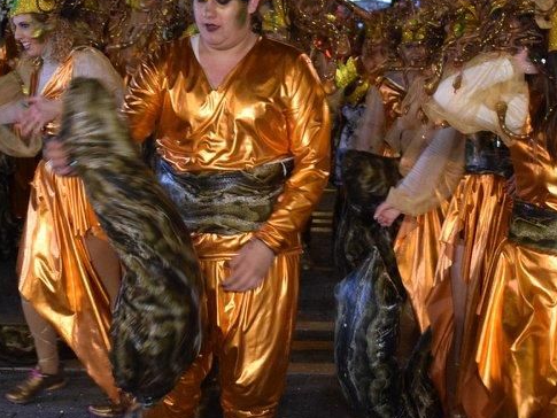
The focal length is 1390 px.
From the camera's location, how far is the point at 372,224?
24.9ft

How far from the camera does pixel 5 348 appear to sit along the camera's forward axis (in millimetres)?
7535

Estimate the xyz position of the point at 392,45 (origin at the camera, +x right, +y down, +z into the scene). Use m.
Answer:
(0.79, -1.13, 9.61)

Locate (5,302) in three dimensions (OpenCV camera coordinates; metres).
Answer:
(-1.97, 0.67, 10.03)

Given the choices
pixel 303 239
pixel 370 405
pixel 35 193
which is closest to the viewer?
pixel 370 405

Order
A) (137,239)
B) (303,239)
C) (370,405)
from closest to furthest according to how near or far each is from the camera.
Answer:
(137,239) < (370,405) < (303,239)

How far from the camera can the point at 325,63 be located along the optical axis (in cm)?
891

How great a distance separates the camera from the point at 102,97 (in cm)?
470

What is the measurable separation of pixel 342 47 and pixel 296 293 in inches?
160

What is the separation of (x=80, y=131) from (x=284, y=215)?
2.55 feet

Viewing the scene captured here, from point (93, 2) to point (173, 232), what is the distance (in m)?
3.14

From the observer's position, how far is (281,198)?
195 inches

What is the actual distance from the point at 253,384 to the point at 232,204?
0.65 meters

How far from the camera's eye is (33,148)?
23.2ft

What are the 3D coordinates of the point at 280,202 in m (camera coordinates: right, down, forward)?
(0.01, -0.02, 4.94)

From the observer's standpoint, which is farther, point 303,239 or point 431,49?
point 303,239

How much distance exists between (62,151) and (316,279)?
6866mm

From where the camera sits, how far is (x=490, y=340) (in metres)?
4.97

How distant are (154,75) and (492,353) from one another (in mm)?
1585

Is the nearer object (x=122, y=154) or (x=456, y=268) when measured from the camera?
(x=122, y=154)

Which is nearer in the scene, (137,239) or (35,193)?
(137,239)

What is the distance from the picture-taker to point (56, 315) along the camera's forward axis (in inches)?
271

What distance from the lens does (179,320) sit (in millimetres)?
4613
